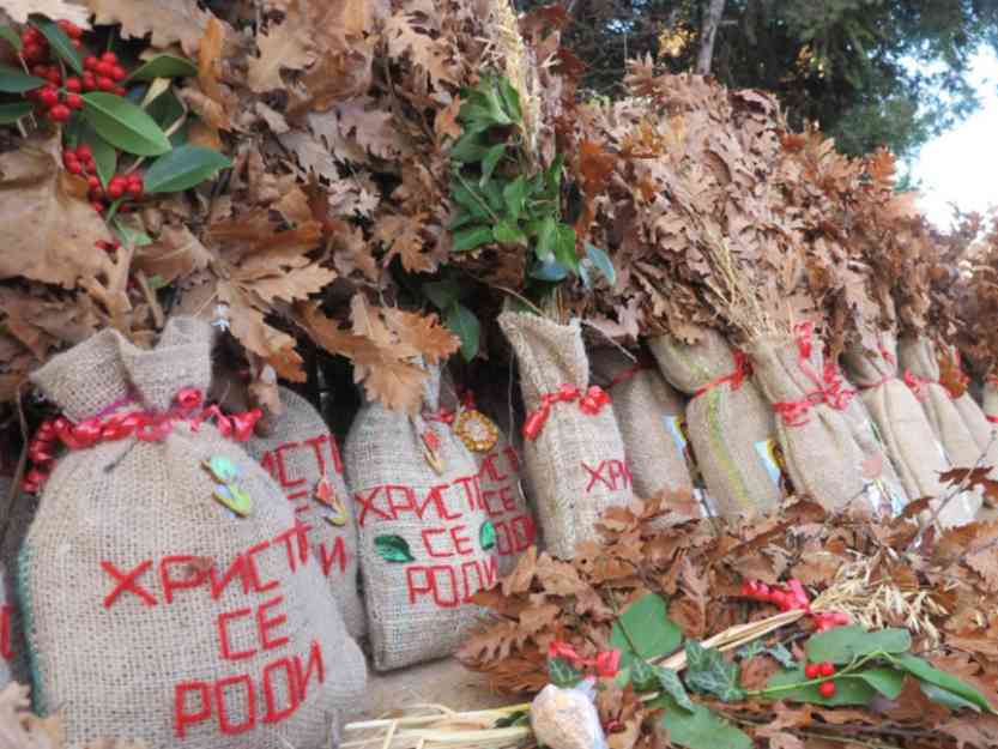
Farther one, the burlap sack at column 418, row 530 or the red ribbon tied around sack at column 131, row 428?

the burlap sack

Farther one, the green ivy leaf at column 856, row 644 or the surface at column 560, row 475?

the surface at column 560, row 475

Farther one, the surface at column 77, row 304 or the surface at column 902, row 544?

the surface at column 902, row 544

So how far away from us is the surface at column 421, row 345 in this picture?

approx. 86.9 cm

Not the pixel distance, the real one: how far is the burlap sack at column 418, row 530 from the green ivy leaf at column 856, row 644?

approx. 37.2 cm

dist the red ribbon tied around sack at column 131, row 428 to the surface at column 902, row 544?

approx. 66.6 cm

